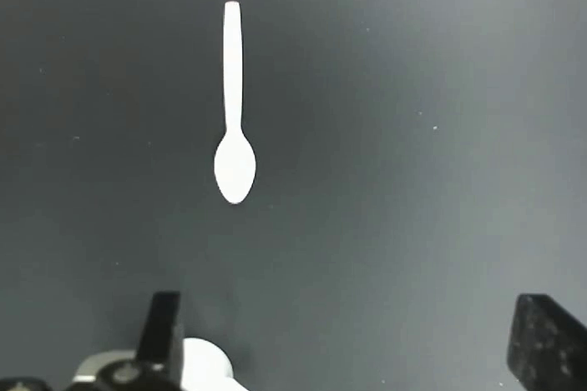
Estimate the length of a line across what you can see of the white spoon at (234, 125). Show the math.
Real size ~ 15.0 cm
Endpoints: (234, 2), (234, 203)
Size in the image = 203 - 2 = 201 px
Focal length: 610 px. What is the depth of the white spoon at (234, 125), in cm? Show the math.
Distance from the camera = focal length * real size / size in the image = 610 * 15.0 / 201 = 45.5 cm
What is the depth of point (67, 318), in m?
0.565
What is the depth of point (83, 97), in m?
0.485
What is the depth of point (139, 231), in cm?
52.0
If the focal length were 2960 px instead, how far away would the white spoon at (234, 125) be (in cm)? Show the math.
Distance from the camera = focal length * real size / size in the image = 2960 * 15.0 / 201 = 220.9 cm
